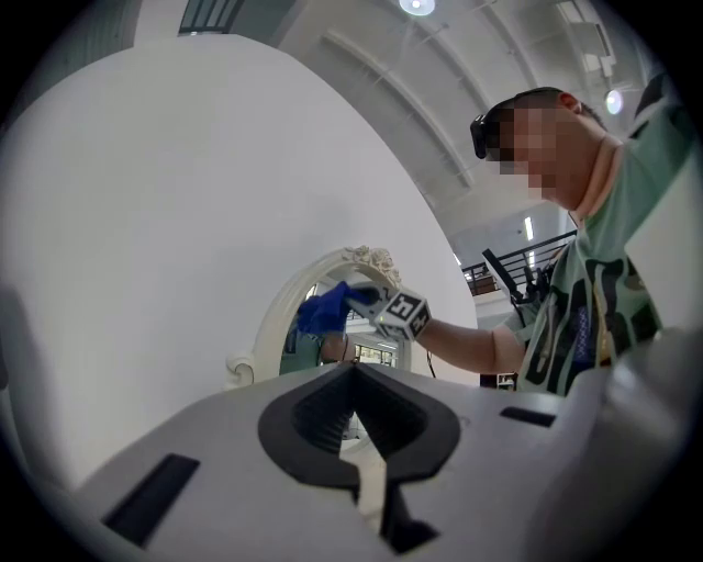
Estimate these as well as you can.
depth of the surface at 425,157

143.4 in

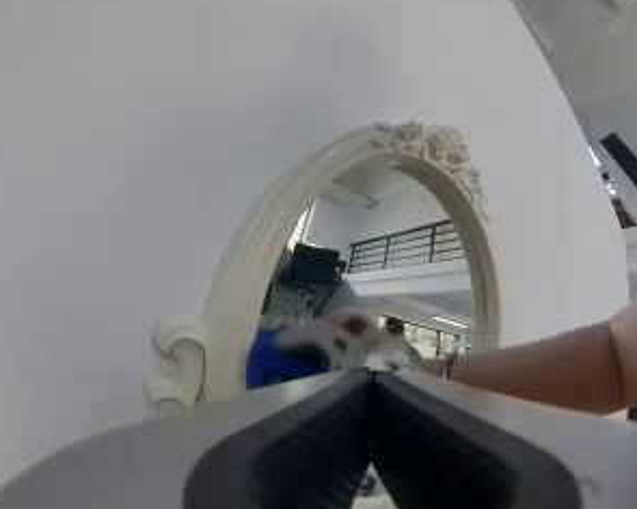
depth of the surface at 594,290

37.9 in

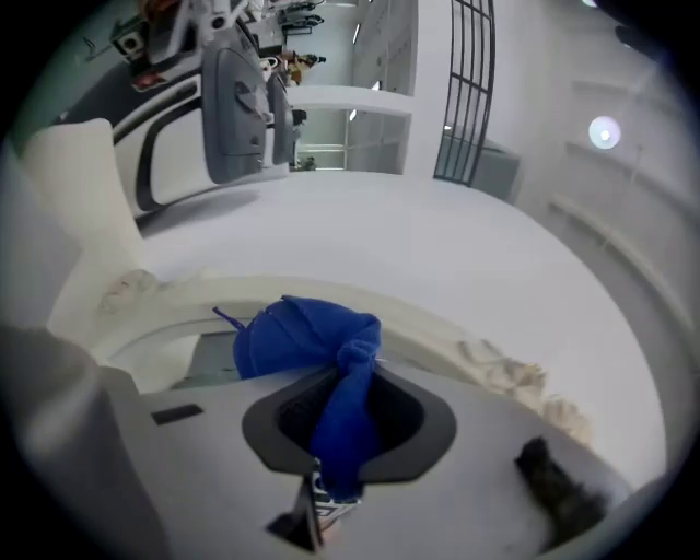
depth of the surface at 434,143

63.5 in

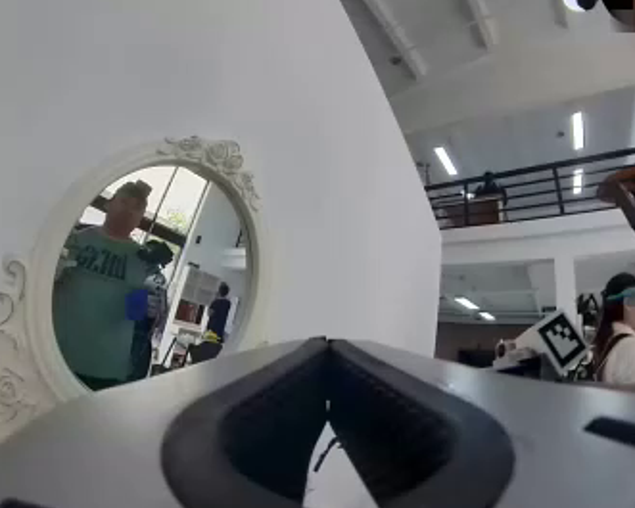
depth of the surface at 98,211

20.5 in

